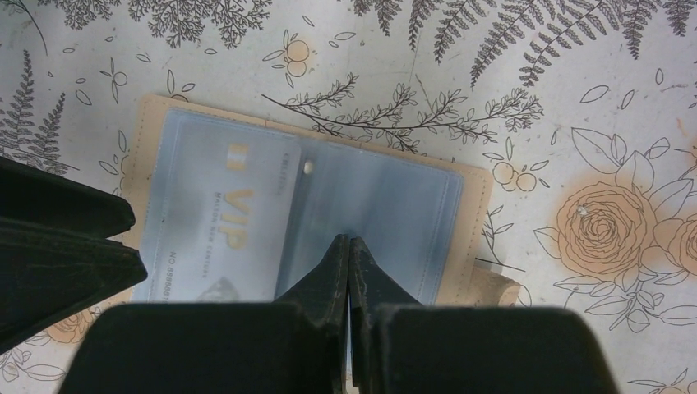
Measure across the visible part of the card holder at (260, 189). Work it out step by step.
Actual span ≈ 13.7 cm
Edge pixels: (147, 202), (444, 264)
Apparent span = √((444 − 147)² + (264 − 202)²) = 303 px
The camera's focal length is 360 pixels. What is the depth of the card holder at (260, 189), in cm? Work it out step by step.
Depth = focal length × actual span ÷ apparent span = 360 × 13.7 ÷ 303 = 16.3 cm
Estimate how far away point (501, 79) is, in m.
0.152
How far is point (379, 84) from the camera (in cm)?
15.6
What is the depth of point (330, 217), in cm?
15.7
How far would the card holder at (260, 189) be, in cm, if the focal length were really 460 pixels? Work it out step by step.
Depth = focal length × actual span ÷ apparent span = 460 × 13.7 ÷ 303 = 20.8 cm
